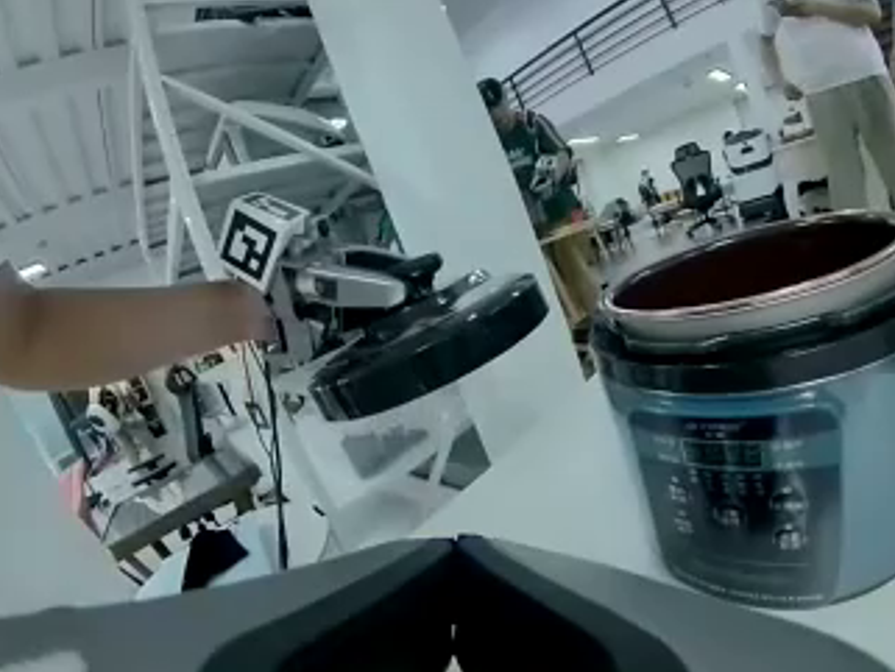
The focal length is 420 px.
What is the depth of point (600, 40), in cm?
528.1
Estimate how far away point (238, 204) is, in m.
0.348
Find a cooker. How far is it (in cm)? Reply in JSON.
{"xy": [784, 414], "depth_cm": 16.3}
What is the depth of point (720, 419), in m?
0.184
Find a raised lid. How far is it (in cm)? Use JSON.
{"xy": [416, 344], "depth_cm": 30.6}
